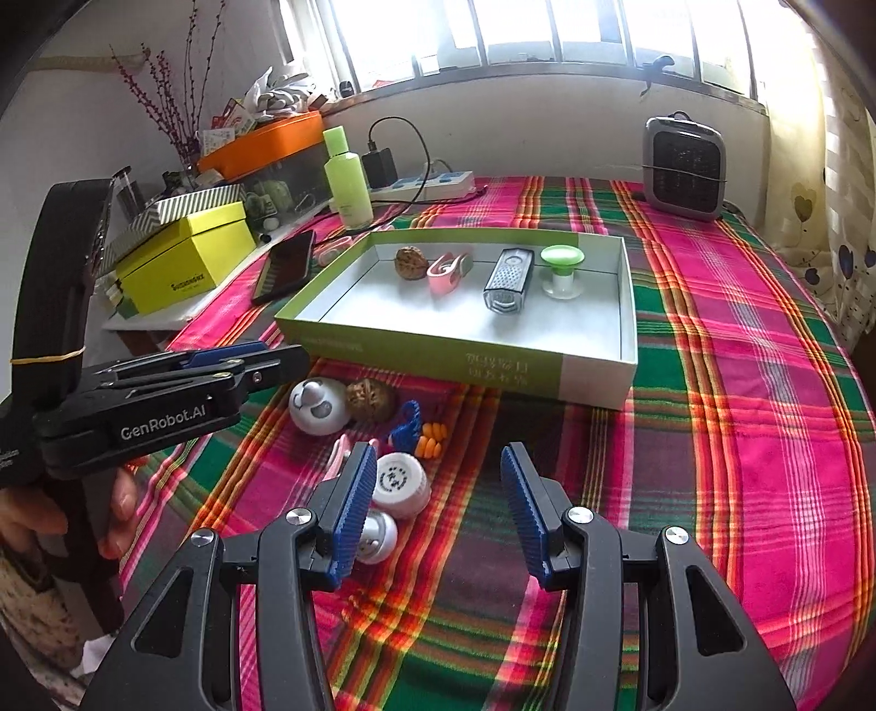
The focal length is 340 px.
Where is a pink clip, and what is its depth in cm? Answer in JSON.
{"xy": [448, 270], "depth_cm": 26.2}
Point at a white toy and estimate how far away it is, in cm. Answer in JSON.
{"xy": [317, 401], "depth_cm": 18.5}
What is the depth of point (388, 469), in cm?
14.7
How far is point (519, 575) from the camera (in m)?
0.12
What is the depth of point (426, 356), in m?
0.19
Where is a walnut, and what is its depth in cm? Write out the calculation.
Pixel: (411, 265)
Opposite edges: (411, 246), (411, 280)
Apparent size = 280 − 246 = 34 px
Actual size ≈ 2.9 cm
Depth = focal length × actual size / apparent size = 340 × 2.9 / 34 = 29.0 cm
